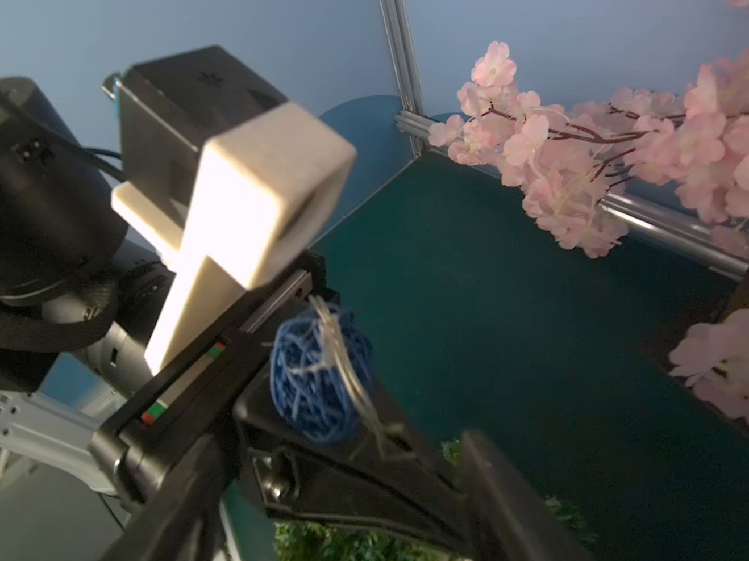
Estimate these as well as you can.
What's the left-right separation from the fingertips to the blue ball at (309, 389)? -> The left/right displacement of the blue ball at (309, 389) relative to the tool tip is 1.2 centimeters to the left.
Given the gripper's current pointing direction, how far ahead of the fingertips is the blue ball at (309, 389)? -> To be level with the blue ball at (309, 389), the gripper must still advance 2.3 centimeters.
